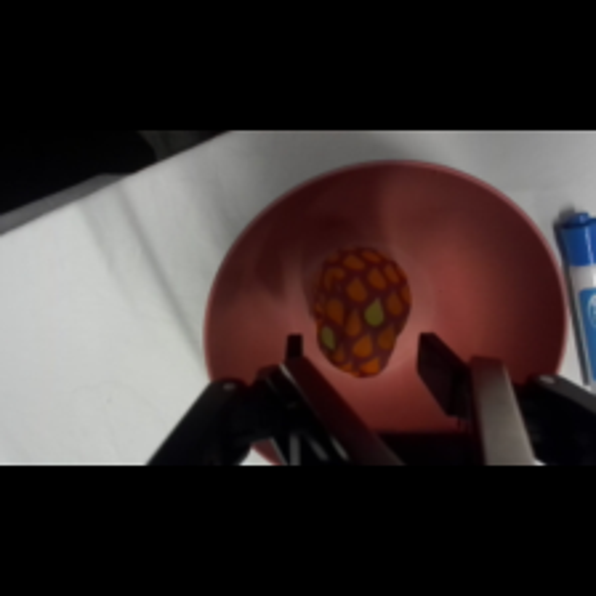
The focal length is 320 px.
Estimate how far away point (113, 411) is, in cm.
24.2
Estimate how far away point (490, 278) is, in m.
0.17
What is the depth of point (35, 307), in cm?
22.1
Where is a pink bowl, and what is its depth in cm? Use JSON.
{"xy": [482, 278], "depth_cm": 17.7}
